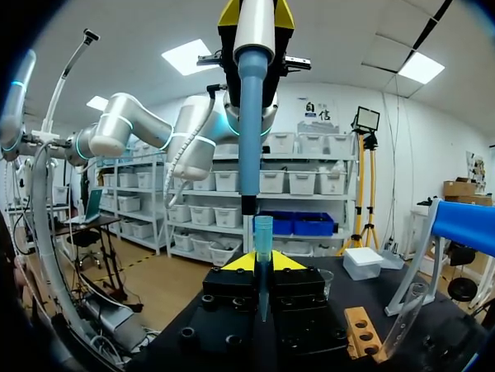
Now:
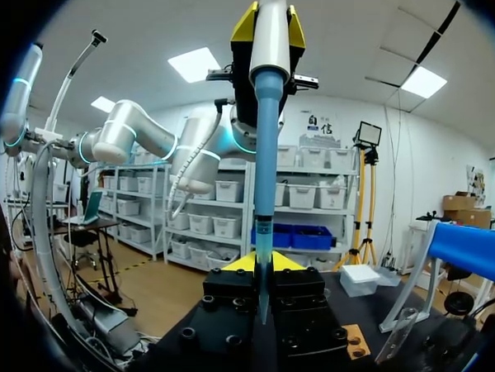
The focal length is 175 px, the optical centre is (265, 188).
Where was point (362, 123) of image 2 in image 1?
[360, 108]
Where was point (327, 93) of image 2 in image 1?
[323, 79]
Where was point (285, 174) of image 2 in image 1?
[284, 161]
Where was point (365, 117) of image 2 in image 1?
[362, 103]
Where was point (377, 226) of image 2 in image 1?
[378, 212]
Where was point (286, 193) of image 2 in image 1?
[286, 180]
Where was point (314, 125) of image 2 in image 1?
[312, 111]
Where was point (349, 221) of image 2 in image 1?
[350, 206]
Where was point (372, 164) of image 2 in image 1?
[371, 150]
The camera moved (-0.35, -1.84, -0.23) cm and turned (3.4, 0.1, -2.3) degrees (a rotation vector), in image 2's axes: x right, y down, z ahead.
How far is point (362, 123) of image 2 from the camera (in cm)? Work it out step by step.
Same point in image 1: (360, 108)
Lens distortion: too large to triangulate
Depth ≈ 140.0 cm
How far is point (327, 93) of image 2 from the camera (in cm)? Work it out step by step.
Same point in image 1: (323, 79)
Lens distortion: too large to triangulate
Depth ≈ 224.1 cm
